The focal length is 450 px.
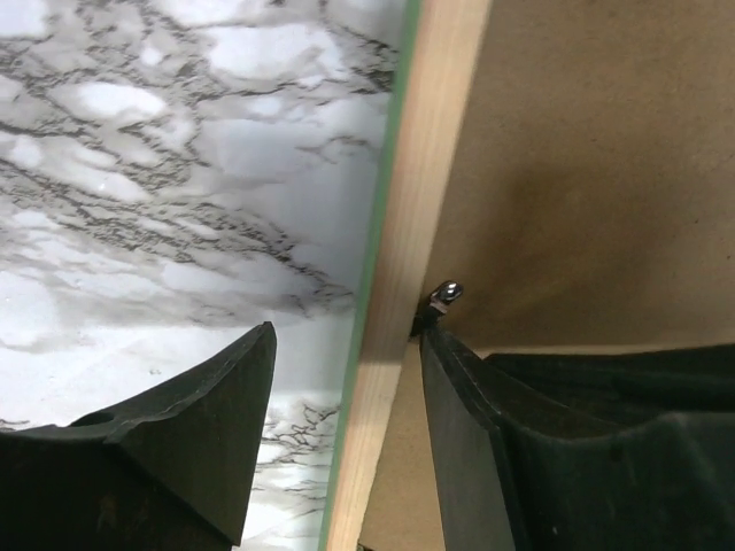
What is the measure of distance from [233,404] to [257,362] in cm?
2.3

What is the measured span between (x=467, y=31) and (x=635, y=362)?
0.089 meters

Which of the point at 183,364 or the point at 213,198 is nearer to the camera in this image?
the point at 213,198

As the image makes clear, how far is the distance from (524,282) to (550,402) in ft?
0.223

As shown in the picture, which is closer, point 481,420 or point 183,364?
point 481,420

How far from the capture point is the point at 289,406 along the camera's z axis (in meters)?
0.182

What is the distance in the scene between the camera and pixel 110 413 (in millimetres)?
77

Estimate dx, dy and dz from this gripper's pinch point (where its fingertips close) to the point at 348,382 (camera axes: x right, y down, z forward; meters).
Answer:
(-0.002, 0.019, 0.017)

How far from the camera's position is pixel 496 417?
0.075 m

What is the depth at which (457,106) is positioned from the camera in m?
0.105

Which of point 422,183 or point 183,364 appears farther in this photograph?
point 183,364

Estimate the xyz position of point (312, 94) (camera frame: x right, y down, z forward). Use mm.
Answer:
(-15, -49, 118)

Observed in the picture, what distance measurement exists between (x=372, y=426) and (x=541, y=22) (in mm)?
137

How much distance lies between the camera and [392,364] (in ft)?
0.494

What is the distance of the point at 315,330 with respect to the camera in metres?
0.161

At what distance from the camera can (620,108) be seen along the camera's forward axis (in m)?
0.117

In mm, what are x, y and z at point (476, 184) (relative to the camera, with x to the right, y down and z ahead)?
(29, -27, 125)

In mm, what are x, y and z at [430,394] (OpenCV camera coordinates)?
(18, 34, 136)

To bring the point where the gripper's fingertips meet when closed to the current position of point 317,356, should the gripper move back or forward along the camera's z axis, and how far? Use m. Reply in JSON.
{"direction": "forward", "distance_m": 0.019}

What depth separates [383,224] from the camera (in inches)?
4.78

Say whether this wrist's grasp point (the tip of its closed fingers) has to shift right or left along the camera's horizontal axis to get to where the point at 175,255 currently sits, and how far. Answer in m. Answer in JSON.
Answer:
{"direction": "left", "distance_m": 0.054}

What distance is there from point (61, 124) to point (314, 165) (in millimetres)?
66

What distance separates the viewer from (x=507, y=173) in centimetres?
12.4

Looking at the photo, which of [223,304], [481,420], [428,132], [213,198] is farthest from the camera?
[223,304]

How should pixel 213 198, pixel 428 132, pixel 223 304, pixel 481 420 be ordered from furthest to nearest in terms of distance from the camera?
1. pixel 223 304
2. pixel 213 198
3. pixel 428 132
4. pixel 481 420

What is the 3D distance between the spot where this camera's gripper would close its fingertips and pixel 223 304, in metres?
0.044

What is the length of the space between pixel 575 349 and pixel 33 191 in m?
0.181
